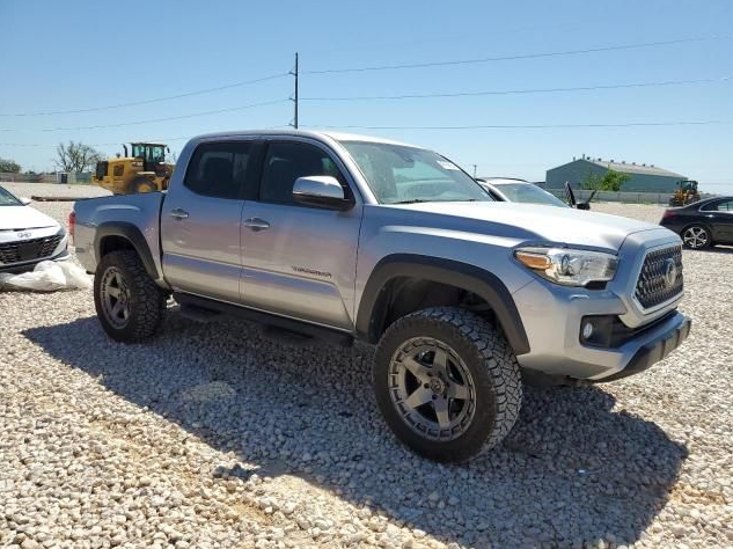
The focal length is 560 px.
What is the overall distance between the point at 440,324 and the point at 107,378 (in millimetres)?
2831

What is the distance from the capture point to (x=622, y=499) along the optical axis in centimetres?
297

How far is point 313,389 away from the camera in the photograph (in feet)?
14.1

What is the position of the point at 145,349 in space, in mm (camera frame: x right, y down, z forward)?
(-2016, 680, 5133)

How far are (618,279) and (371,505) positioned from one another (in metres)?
1.71

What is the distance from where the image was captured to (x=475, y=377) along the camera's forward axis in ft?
9.90

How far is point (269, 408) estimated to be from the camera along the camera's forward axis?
394 centimetres

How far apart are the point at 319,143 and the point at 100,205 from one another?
106 inches

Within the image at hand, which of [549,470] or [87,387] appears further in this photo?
[87,387]

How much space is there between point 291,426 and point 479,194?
7.24 feet

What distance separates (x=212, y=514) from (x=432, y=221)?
1.94 m

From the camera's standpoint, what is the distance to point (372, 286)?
3.41 meters

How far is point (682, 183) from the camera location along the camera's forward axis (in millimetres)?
44801

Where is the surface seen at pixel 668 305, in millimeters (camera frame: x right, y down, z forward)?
(1791, 181, 3332)

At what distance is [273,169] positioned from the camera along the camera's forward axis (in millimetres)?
4187

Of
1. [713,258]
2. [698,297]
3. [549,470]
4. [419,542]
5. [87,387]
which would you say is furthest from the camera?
[713,258]

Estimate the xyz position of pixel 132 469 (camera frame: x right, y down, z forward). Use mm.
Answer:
(-1276, 1064, 3074)

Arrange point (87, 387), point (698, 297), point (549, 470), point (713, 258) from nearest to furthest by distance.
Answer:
point (549, 470) → point (87, 387) → point (698, 297) → point (713, 258)

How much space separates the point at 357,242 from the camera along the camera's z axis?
3.50 metres

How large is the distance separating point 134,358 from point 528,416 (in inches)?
130

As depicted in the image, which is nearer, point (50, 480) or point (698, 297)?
point (50, 480)

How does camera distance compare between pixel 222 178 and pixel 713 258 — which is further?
pixel 713 258

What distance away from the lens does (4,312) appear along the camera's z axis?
6451mm
